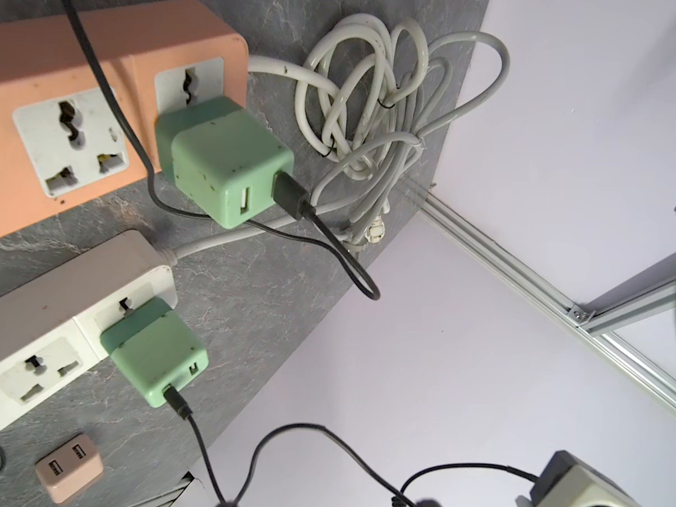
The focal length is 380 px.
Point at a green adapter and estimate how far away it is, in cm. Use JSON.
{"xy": [222, 156], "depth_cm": 15.0}
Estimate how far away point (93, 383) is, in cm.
29.3
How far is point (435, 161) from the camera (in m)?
0.638
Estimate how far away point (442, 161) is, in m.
0.699
